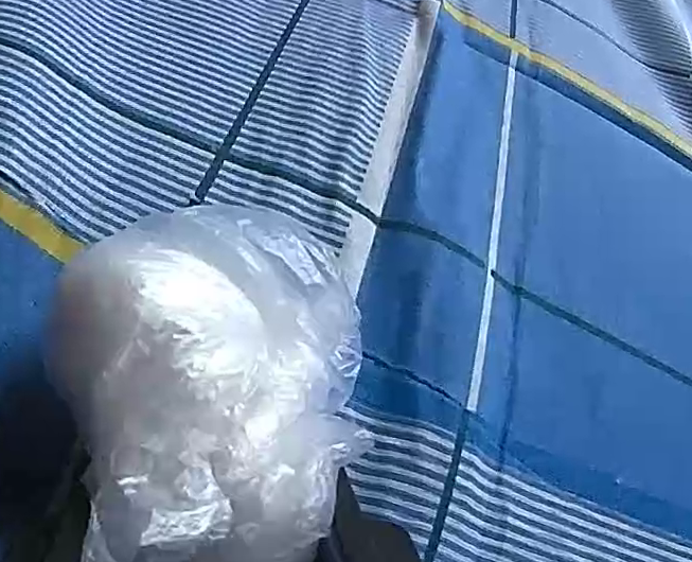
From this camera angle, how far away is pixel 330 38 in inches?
8.04

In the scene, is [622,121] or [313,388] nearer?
[313,388]

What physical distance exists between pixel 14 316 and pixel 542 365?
0.429 ft

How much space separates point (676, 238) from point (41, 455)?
0.213 meters

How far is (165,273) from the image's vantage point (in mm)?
106

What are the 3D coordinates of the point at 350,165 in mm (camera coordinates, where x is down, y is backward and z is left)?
(-31, -178, -2)

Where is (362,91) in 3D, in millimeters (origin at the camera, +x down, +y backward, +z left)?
(-58, -195, -7)

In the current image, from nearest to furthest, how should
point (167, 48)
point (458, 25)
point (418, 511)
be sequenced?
point (418, 511) < point (167, 48) < point (458, 25)

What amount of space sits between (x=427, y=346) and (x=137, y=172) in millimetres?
83

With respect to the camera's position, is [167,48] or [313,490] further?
[167,48]

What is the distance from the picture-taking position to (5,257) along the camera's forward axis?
5.13 inches

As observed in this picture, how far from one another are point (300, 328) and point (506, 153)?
0.382ft

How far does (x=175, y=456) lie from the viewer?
9.5 cm

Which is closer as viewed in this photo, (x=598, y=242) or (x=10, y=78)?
(x=10, y=78)

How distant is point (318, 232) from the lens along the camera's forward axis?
6.43 inches

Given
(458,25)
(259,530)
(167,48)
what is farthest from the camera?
(458,25)

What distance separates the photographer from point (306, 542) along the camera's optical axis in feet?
0.319

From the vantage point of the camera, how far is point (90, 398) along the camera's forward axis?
0.327ft

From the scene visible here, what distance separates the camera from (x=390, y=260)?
0.547 feet

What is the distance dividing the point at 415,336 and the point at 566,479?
0.177 feet

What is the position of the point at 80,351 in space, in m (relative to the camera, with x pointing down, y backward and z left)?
(0.012, -0.102, 0.044)

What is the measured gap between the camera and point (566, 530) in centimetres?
14.7

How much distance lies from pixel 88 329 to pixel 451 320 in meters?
0.093
